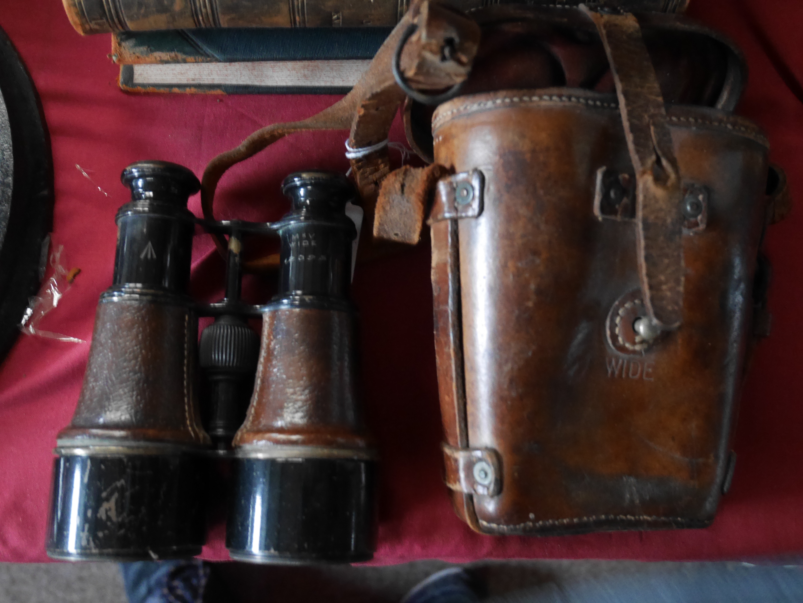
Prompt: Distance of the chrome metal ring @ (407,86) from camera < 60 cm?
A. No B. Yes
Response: B.

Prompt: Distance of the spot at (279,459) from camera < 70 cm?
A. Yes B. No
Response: A.

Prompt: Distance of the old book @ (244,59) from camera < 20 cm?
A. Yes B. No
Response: B.

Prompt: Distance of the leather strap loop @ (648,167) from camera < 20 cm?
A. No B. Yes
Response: A.

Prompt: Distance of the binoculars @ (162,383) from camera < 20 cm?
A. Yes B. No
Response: B.

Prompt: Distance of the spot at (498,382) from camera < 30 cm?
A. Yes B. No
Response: B.

